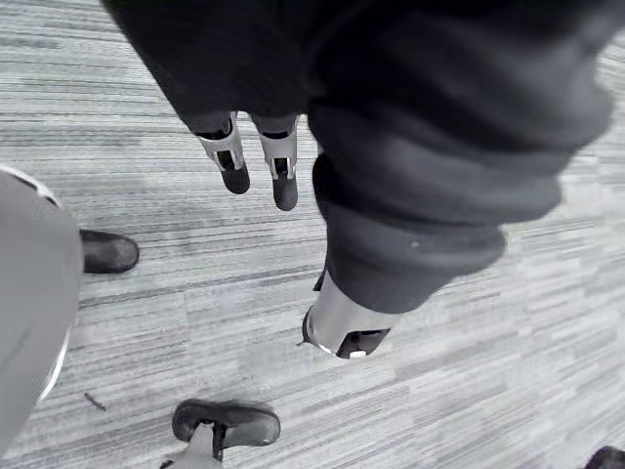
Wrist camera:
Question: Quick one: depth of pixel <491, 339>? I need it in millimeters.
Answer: 809 mm

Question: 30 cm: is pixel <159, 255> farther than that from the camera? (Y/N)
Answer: Y

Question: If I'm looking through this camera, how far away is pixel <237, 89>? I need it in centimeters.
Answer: 8 cm

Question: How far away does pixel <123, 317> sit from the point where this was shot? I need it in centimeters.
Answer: 50 cm

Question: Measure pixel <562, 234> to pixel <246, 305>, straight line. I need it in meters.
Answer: 1.01 m

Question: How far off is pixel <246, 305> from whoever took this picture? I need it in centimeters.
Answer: 57 cm

